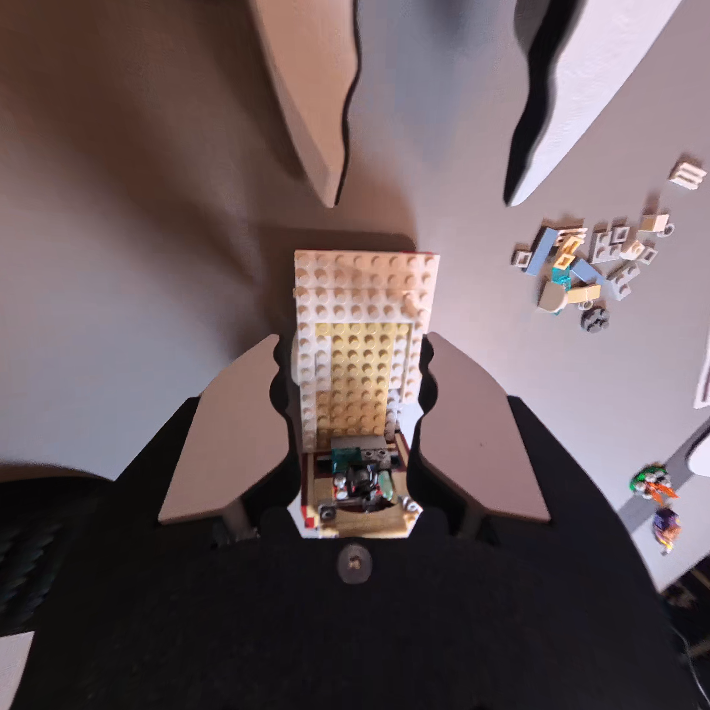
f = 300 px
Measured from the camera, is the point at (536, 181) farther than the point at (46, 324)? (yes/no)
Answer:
no
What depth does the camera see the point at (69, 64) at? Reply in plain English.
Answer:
Looking through the camera, the point at (69, 64) is about 10.7 centimeters away.
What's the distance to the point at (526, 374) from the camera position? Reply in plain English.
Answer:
Seen from the camera, the point at (526, 374) lies at a depth of 19.9 centimeters.
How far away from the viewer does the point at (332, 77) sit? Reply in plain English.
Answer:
Along the camera's viewing axis, the point at (332, 77) is 7.6 centimeters out.
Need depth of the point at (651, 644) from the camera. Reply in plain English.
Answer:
The point at (651, 644) lies at roughly 4.4 centimeters from the camera.
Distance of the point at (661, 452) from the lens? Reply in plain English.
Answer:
Along the camera's viewing axis, the point at (661, 452) is 25.6 centimeters out.
